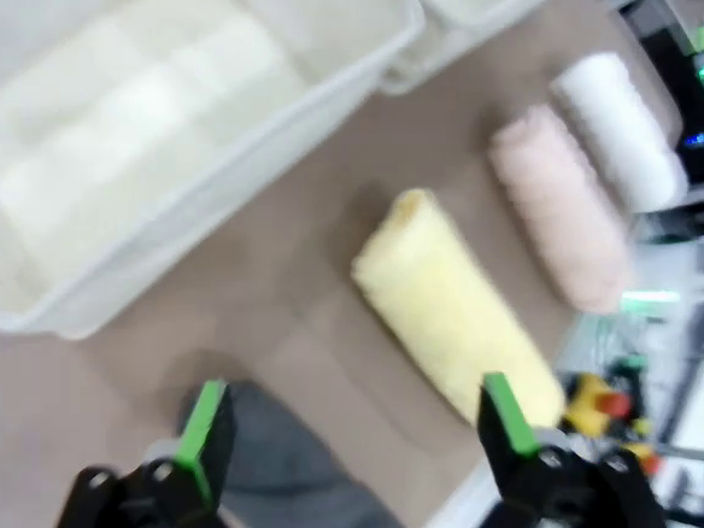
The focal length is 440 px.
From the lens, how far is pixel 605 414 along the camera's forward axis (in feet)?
1.849

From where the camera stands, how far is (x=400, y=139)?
37.5cm

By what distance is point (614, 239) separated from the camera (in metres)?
0.379

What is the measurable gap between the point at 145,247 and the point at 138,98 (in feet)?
0.552

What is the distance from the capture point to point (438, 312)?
29.9 cm

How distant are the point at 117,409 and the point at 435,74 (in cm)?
40.3

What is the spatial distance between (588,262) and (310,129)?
29.6 centimetres

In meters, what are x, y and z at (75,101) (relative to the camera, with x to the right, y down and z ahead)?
(-0.208, -0.123, 0.267)

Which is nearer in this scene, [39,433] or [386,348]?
[39,433]

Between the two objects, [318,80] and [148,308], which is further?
[318,80]

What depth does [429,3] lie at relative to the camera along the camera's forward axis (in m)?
0.262

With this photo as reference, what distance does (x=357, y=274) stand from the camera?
0.317 meters

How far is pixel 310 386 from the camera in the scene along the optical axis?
0.319 metres

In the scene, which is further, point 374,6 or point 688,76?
point 688,76

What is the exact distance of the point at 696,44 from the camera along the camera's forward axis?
1.087 metres

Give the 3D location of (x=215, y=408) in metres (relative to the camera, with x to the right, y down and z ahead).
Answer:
(-0.041, 0.043, 0.122)

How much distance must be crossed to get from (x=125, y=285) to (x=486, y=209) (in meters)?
0.321
